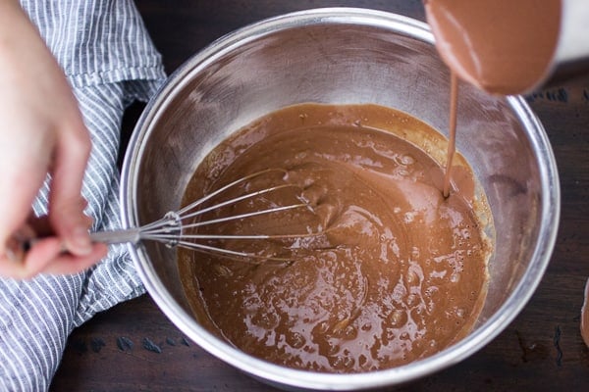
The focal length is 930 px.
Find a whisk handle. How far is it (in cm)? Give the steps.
Pixel: (117, 236)
Edge pixels: (90, 237), (139, 235)
Apparent size = sqrt((139 - 90)**2 + (237 - 235)**2) = 49 px
Actual size ~ 2.6 cm
Distance from the camera = focal length * actual size / apparent size = 930 * 2.6 / 49 = 49.3 cm
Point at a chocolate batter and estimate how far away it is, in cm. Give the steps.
Pixel: (360, 248)
Edge pixels: (178, 251), (490, 248)
Apparent size = sqrt((490 - 178)**2 + (251 - 248)**2) = 312 px
Actual size ~ 19.8 cm
Distance from the camera = focal length * actual size / apparent size = 930 * 19.8 / 312 = 59.0 cm
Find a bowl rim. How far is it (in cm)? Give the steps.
Pixel: (323, 377)
Edge pixels: (132, 136), (532, 292)
Apparent size = sqrt((532 - 132)**2 + (292 - 136)**2) = 429 px
Actual size ~ 23.4 cm
Distance from the camera = focal length * actual size / apparent size = 930 * 23.4 / 429 = 50.7 cm
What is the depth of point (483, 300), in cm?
57.7
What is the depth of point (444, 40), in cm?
50.8
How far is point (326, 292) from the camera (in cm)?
57.5
